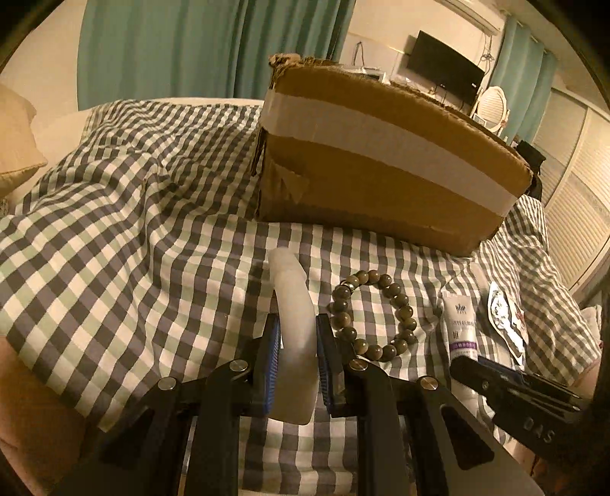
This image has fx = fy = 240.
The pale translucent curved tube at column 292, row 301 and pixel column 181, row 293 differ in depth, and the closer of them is the pale translucent curved tube at column 292, row 301.
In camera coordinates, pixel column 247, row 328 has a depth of 15.0 cm.
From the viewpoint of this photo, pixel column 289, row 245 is 19.3 cm away.
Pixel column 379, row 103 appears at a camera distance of 11.6 cm.
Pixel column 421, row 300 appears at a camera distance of 19.2 cm.
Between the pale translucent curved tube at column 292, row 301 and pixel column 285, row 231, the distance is 8.5 cm.
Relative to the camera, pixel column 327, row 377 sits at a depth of 7.2 cm.
